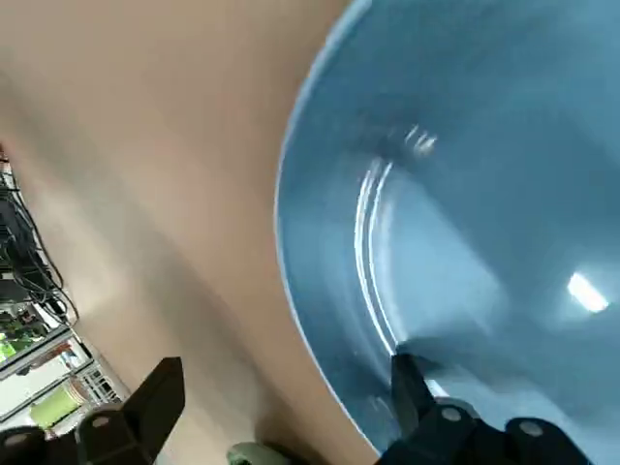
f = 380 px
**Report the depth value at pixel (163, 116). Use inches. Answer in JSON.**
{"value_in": 7.2}

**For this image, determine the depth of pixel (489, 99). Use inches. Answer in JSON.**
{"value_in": 3.4}

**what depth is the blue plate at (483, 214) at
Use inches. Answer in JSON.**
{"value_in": 4.0}

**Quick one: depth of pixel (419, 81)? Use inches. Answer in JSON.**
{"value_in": 3.6}

